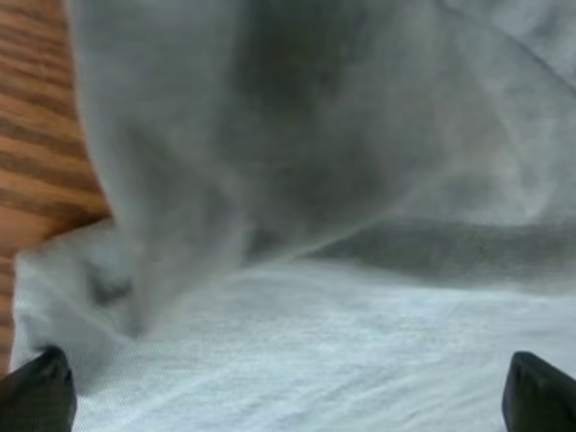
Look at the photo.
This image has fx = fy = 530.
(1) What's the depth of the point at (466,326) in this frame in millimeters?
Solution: About 122 mm.
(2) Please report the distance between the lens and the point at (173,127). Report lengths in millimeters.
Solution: About 72 mm.
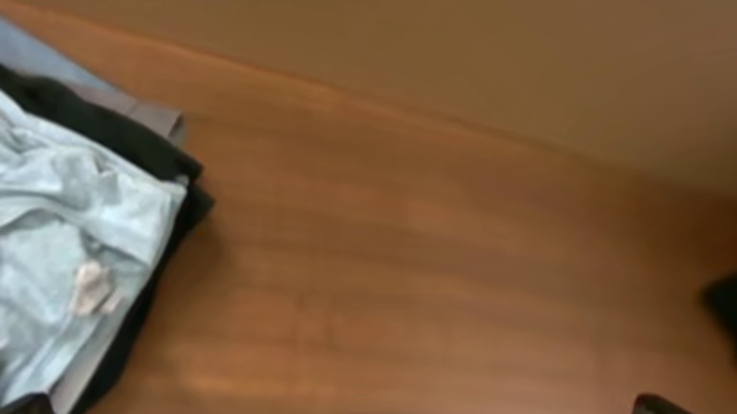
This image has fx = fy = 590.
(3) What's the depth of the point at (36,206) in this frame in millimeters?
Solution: About 339 mm.
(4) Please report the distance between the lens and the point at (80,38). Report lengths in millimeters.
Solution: About 589 mm.
